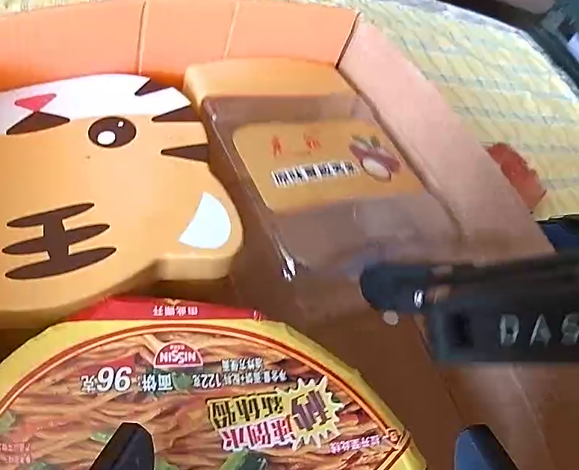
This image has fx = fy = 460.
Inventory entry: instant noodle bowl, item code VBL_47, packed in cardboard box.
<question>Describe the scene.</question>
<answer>An open cardboard box holds an orange item with a tiger face, an instant noodle bowl, and a clear-topped package with a barcode label. The box rests on a yellow patterned cloth. Dark gripper parts show at the right and bottom edges.</answer>
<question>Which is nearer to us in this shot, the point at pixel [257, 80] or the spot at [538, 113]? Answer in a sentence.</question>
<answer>Comparing the point at pixel [257, 80] and the spot at [538, 113], the smaller distance from the camera belongs to the point at pixel [257, 80].</answer>
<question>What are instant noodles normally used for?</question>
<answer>They are used to make a quick meal, usually by adding hot water.</answer>
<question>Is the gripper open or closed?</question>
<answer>The gripper looks open, with its dark tips spread apart at the bottom edge.</answer>
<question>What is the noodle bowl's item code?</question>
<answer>VBL_47</answer>
